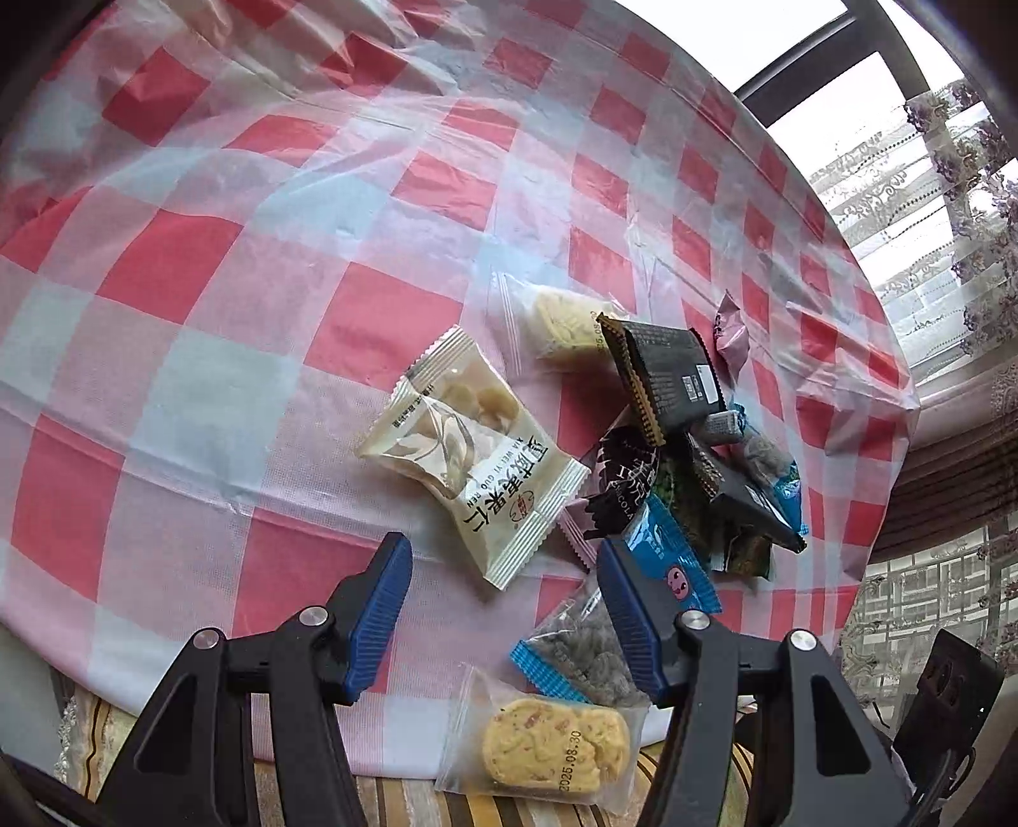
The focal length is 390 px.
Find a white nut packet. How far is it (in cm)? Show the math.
Location: (453, 429)
Opposite edges: (398, 380), (550, 528)
Span in the image = sqrt((550 - 398)**2 + (528 - 380)**2) = 212 px
True span ~ 8.0 cm
Depth = focal length * true span / span in the image = 390 * 8.0 / 212 = 14.7 cm
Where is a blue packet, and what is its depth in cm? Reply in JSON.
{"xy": [655, 541], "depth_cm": 16.2}
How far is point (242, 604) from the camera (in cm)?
9.9
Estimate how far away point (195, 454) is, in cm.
10.4
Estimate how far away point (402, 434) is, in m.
0.128
